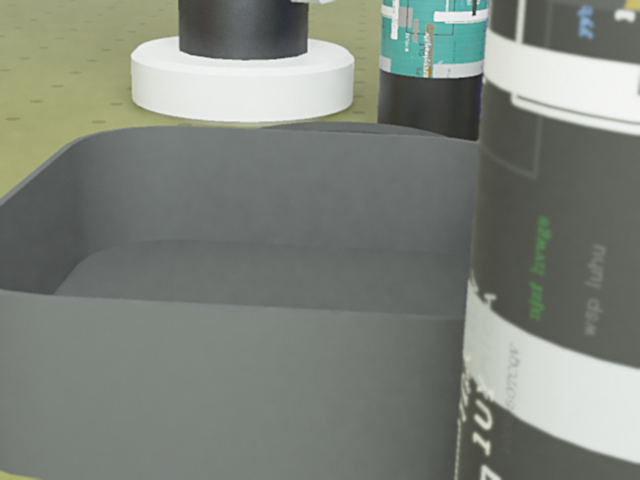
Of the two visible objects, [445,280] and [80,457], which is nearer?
[80,457]

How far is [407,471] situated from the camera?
28.7 centimetres

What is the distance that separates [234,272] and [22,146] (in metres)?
0.24

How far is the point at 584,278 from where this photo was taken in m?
0.20

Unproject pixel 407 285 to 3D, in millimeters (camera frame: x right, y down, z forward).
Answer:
(33, 17, 429)

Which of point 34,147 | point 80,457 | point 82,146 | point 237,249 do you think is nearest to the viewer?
point 80,457

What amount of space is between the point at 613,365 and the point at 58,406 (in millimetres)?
149

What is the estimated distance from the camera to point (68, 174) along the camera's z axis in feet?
1.39

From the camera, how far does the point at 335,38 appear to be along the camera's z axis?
102.5cm

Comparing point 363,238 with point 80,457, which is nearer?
point 80,457

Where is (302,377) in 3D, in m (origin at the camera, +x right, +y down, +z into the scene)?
(-0.004, 0.034, 0.281)

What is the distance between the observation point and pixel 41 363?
285mm

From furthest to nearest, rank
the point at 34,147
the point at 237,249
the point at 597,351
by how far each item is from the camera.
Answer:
the point at 34,147, the point at 237,249, the point at 597,351

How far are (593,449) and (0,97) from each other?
61.5cm

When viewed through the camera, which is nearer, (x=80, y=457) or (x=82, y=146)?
(x=80, y=457)

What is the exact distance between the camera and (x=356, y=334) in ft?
0.91

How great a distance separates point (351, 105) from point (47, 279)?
381 millimetres

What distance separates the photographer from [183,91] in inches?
26.86

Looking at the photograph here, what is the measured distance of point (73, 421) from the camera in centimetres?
29.0

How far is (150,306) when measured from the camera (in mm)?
278

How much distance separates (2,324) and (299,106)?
422 millimetres

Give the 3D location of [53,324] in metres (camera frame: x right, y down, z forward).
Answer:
(-0.066, 0.021, 0.281)

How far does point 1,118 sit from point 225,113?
0.14m
